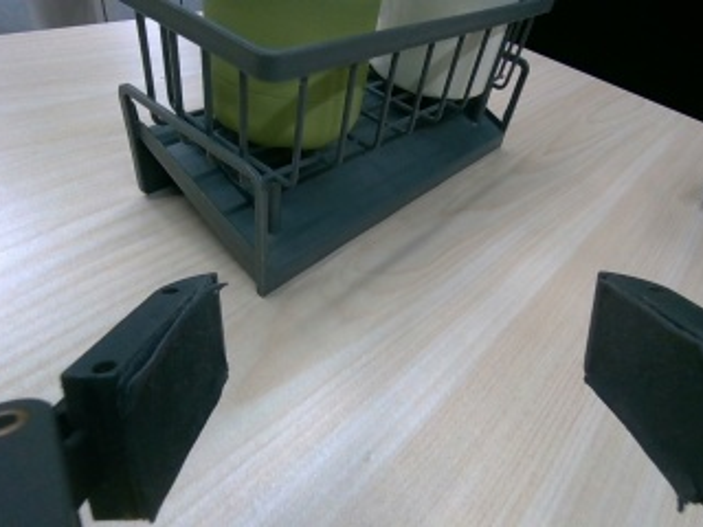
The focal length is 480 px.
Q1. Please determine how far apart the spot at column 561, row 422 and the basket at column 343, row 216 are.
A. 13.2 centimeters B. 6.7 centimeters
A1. A

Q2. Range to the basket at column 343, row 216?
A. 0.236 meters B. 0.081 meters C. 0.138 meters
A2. A

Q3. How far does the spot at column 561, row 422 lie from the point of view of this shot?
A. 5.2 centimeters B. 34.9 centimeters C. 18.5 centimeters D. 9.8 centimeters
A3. C

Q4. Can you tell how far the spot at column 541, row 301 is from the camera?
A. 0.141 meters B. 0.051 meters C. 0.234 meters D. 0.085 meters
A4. C

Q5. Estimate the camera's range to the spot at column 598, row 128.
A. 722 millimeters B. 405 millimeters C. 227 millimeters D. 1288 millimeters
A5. B

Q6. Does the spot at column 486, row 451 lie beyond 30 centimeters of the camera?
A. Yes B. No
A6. B

